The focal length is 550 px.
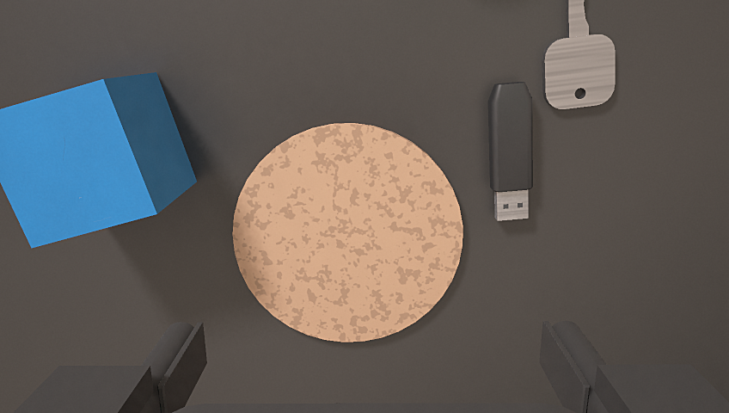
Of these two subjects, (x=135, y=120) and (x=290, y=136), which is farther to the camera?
(x=290, y=136)

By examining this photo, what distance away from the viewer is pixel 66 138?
0.17 metres

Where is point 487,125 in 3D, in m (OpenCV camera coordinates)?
(0.046, -0.030, 0.206)

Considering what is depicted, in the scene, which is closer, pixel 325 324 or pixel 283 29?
pixel 283 29

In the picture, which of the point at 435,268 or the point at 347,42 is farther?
the point at 435,268

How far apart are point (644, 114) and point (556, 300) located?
0.264 feet

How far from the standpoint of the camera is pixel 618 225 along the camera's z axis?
217 mm

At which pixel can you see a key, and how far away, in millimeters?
(578,64), 197 millimeters

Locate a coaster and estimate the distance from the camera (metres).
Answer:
[347,232], 0.214 metres

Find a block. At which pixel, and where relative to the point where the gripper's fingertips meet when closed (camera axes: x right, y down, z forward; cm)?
(91, 157), offset (-8.5, -4.9, 2.8)

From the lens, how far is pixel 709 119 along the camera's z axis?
0.674 feet

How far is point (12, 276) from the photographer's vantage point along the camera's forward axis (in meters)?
0.22

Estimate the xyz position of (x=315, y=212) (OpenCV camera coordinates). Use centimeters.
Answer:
(-1.9, 0.2, 21.1)

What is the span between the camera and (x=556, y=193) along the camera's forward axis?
213mm

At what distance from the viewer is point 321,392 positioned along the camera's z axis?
239mm

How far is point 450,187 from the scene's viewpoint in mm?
209

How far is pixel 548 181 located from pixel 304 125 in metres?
0.10

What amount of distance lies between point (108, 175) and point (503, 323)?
0.16 meters

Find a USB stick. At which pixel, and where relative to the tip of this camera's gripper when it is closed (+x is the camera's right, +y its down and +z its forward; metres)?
(511,149), offset (0.051, -0.055, 0.061)

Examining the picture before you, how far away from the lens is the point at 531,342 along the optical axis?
0.23 meters
